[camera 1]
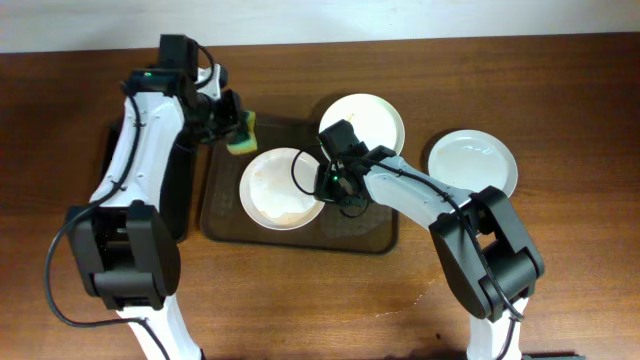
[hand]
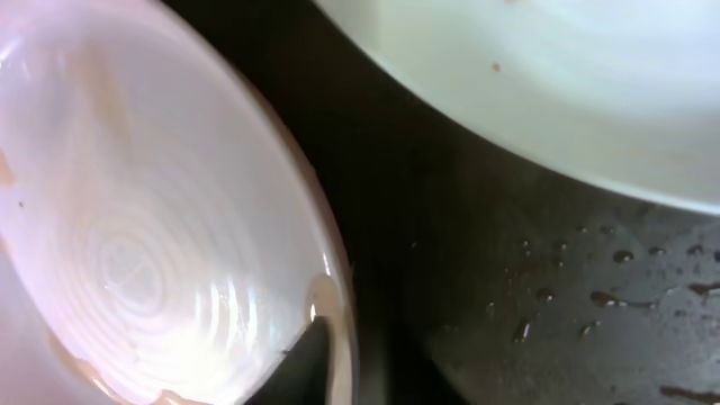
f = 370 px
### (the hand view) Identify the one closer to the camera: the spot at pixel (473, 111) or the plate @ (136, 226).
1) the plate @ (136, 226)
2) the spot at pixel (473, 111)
2)

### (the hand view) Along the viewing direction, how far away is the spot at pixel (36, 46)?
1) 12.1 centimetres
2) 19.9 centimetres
1)

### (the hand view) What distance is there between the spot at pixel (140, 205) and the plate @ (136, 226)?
0.9 centimetres

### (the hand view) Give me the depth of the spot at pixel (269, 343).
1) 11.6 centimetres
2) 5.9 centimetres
1)

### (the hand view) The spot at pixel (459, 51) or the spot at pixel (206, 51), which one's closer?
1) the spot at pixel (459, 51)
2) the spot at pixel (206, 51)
1)

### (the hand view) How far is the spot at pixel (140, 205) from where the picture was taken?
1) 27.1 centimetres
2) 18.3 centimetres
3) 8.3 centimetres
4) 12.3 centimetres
4)

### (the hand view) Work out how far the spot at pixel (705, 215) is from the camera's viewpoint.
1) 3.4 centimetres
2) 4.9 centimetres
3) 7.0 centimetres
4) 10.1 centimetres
3)

